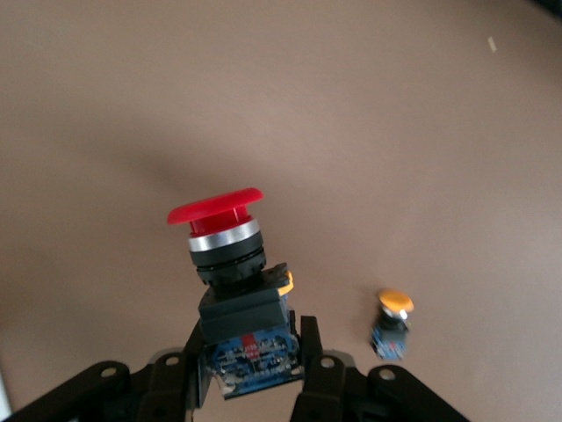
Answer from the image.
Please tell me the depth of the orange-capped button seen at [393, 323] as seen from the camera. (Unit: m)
0.420 meters

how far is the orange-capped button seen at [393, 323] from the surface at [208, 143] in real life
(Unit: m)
0.309 meters

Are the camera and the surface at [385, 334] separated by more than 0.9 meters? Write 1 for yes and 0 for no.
0

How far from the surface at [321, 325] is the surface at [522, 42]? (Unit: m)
0.408 meters

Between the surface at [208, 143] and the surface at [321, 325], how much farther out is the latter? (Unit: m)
0.064 meters

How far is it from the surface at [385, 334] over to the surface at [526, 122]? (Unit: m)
0.308 meters

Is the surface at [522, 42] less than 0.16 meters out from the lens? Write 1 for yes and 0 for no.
0

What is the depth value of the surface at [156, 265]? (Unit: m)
0.393 meters

